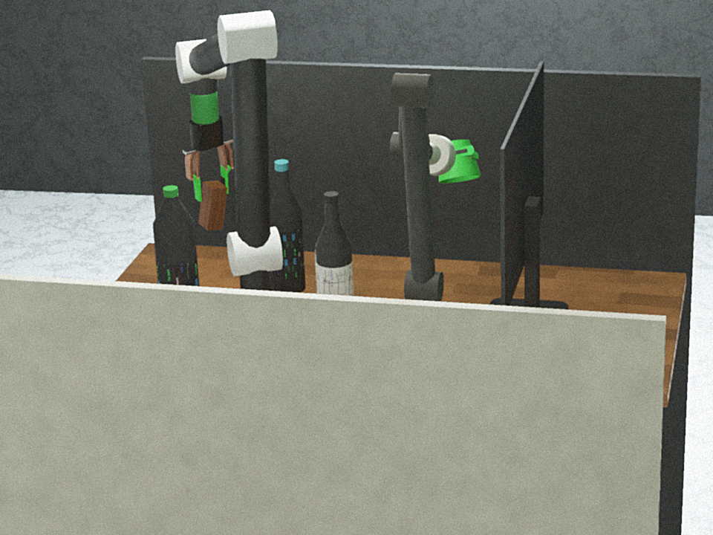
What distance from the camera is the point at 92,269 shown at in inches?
253.55

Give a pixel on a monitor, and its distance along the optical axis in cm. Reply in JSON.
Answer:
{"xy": [523, 201], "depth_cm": 356.3}

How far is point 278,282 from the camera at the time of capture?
12.722 feet

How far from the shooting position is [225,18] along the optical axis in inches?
131.55

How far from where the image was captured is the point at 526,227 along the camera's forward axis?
11.744 feet

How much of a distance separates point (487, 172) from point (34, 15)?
3370 millimetres

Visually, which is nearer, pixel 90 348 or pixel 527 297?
pixel 90 348

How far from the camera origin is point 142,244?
21.782ft

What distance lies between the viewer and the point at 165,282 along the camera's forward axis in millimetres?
3693

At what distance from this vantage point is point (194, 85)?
3.927 meters

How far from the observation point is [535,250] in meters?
3.596

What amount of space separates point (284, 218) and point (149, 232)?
300.6 cm

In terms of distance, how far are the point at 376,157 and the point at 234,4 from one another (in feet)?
9.197

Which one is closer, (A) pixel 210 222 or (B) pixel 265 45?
(B) pixel 265 45

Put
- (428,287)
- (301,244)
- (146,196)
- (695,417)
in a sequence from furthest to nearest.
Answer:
(146,196) > (695,417) > (301,244) > (428,287)

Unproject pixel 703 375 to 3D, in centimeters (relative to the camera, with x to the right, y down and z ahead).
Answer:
(108.8, 33.9, 547.8)

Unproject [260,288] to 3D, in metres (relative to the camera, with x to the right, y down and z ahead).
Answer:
(-0.200, 0.044, 3.627)

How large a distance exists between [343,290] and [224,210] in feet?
1.816
